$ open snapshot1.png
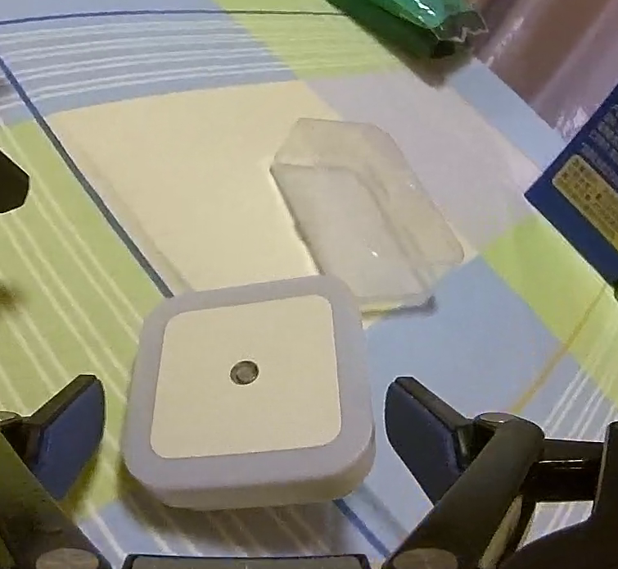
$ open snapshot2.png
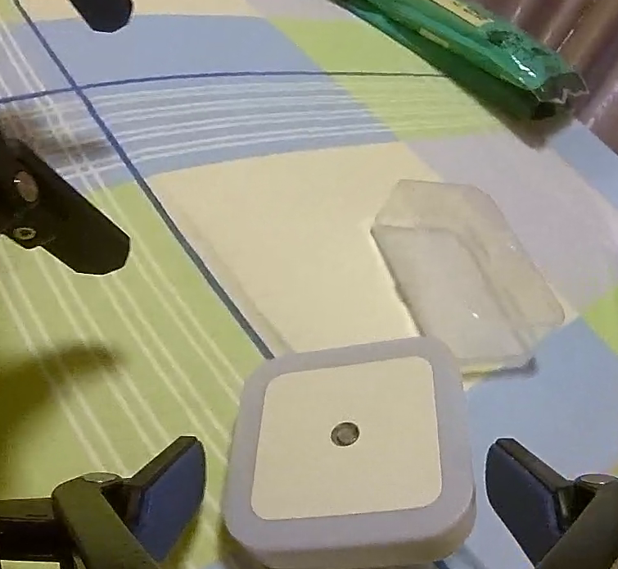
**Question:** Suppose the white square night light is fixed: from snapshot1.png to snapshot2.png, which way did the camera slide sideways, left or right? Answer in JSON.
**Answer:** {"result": "left"}

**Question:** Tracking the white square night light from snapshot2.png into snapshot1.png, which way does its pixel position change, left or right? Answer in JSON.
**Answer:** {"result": "left"}

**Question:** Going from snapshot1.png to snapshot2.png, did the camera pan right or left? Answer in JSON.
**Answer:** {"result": "left"}

